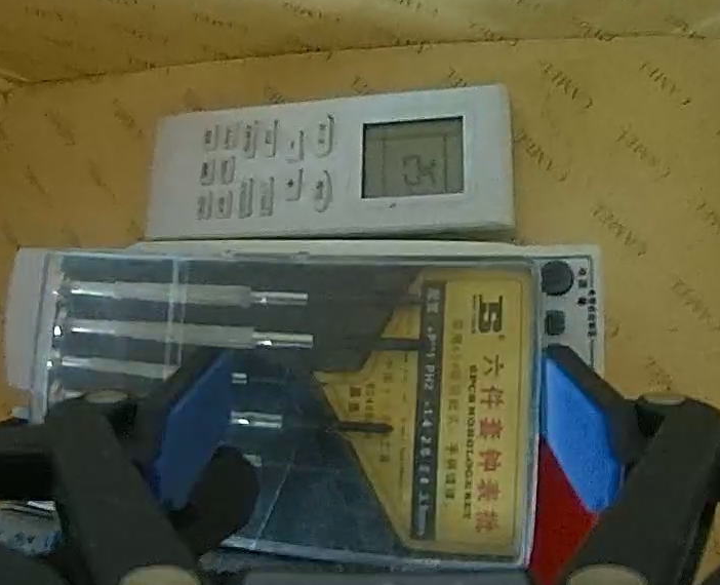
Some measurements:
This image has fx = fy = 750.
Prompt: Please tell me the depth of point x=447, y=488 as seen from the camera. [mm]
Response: I'd estimate 147 millimetres.

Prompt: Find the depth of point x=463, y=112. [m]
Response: Estimated at 0.216 metres.

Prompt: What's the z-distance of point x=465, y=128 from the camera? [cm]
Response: Its depth is about 21.5 centimetres.

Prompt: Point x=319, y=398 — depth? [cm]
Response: Its depth is about 15.6 centimetres.

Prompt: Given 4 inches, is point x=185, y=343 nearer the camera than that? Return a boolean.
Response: false

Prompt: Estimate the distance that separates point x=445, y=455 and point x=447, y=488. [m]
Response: Around 0.007 metres, point to point.

